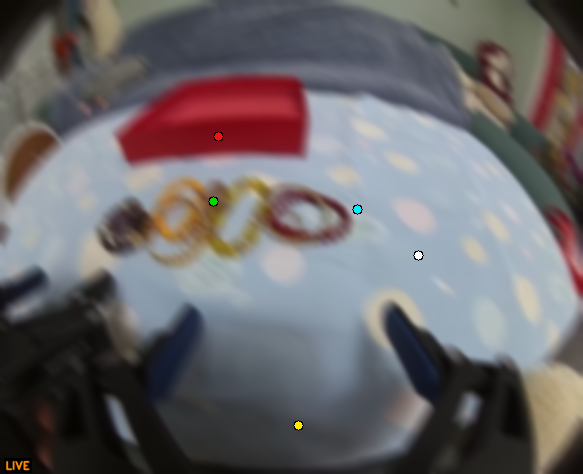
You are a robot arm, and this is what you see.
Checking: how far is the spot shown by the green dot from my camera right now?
About 18.1 centimeters.
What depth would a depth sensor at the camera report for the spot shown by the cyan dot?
About 20.0 centimeters.
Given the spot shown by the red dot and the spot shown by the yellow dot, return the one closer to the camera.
The spot shown by the yellow dot.
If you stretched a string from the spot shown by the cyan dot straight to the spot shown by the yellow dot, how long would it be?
About 17.8 centimeters.
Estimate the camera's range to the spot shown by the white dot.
About 17.2 centimeters.
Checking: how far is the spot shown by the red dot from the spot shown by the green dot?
About 9.2 centimeters.
